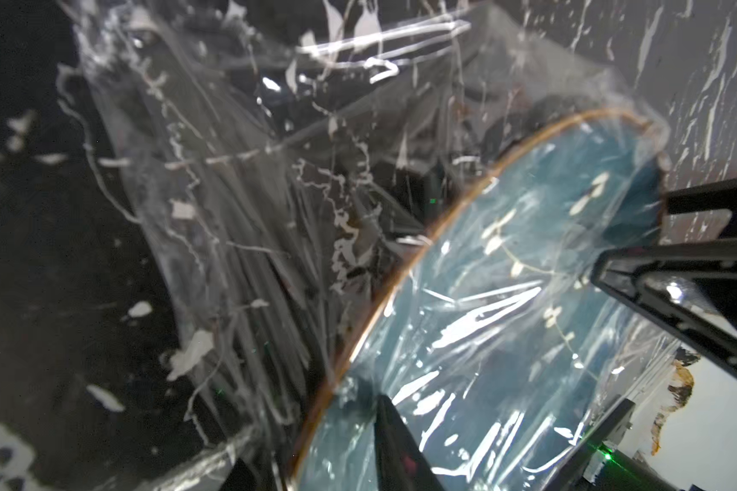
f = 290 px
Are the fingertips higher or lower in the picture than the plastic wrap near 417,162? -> The fingertips are lower in the picture.
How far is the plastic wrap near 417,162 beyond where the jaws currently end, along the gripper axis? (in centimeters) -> Still 3.4 centimeters.
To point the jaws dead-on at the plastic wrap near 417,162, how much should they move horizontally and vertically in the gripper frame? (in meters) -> Shift 0.027 meters to the right and 0.070 meters up.
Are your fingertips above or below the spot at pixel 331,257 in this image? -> In the image, the fingertips are below the spot at pixel 331,257.
